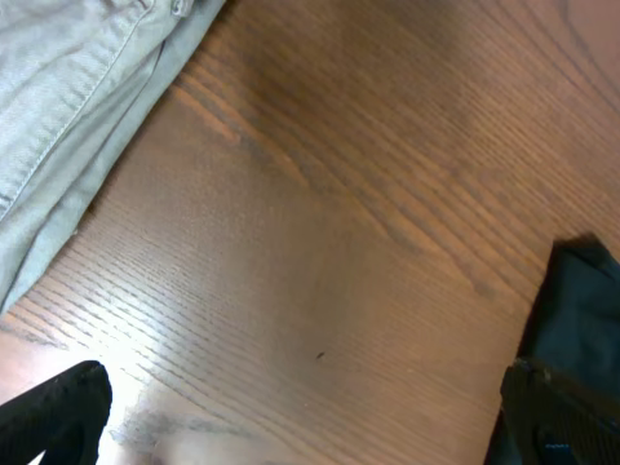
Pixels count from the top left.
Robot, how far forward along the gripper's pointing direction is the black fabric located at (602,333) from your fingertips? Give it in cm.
roughly 22.5 cm

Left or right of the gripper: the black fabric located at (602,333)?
right

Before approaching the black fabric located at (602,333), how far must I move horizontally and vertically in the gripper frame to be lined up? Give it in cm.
26.4 cm to the right, then 17.3 cm down

